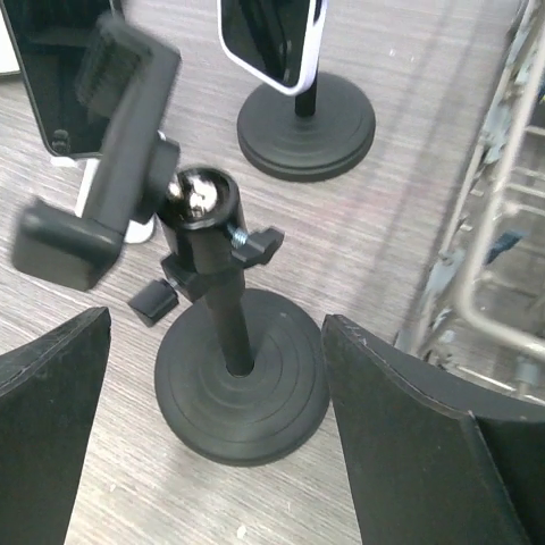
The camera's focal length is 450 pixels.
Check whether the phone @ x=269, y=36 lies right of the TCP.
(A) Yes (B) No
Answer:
(A) Yes
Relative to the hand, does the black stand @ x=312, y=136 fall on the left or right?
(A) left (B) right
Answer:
(B) right
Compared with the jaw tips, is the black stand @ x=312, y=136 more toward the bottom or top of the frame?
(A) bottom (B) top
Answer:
(B) top
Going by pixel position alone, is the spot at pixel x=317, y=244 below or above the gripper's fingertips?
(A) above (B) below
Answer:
(A) above
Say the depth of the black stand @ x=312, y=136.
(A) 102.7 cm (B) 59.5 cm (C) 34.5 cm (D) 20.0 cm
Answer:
(C) 34.5 cm
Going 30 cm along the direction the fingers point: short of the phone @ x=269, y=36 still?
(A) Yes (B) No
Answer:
(B) No
